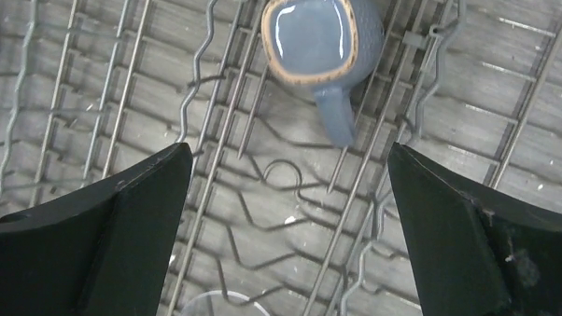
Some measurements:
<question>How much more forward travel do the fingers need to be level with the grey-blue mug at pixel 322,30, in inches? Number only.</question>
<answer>1.8</answer>
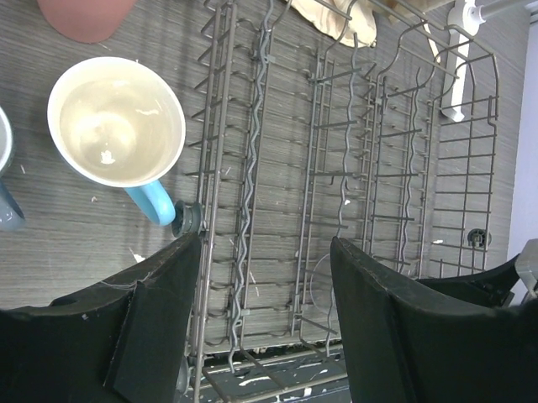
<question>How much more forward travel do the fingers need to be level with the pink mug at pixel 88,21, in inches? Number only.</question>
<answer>6.7</answer>
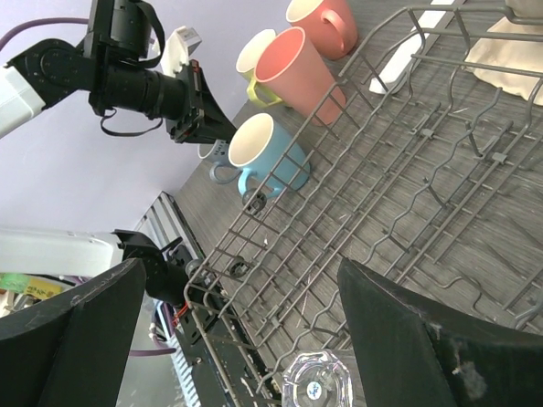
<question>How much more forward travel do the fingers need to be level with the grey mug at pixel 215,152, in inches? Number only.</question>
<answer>13.9</answer>
